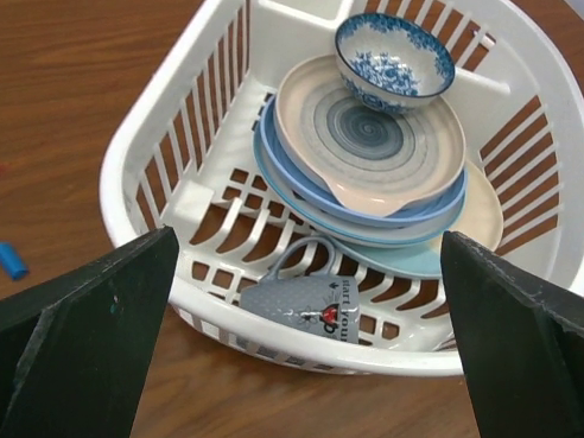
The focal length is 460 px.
- Hit the small blue cap near (10, 261) sideways toward the nearest side edge of the frame. Which way is that, right or left?
[A] right
[B] left
- [B]
- Sweeping a sheet leftward across the whole view, which ends up covered first: the small blue cap near (10, 261) or the grey mug?
[A] the grey mug
[B] the small blue cap
- [A]
